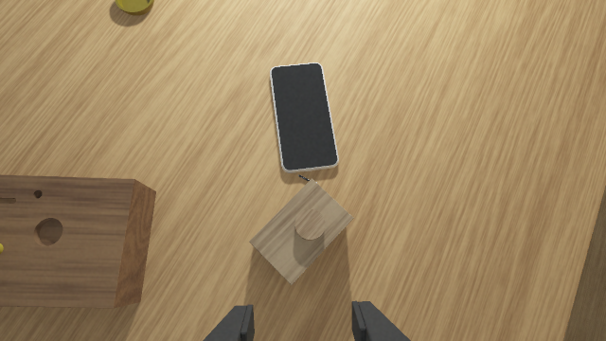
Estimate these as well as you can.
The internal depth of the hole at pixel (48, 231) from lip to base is 0.008 metres.
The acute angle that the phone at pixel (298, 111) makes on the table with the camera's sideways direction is 82 deg.
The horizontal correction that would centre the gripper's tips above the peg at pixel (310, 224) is 0.063 metres.
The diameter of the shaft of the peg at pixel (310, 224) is 0.030 metres.
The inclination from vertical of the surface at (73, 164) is 90 deg.
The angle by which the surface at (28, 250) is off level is 0 deg.
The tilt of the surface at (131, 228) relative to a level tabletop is 89 deg.
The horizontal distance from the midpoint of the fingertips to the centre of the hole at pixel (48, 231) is 0.240 metres.
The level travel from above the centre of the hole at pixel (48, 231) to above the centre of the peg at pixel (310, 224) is 0.250 metres.
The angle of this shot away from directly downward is 16 deg.
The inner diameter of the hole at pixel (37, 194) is 0.008 metres.
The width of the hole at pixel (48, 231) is 0.027 metres.
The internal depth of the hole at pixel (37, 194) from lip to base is 0.008 metres.
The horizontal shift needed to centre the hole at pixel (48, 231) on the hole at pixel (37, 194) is 0.040 metres.
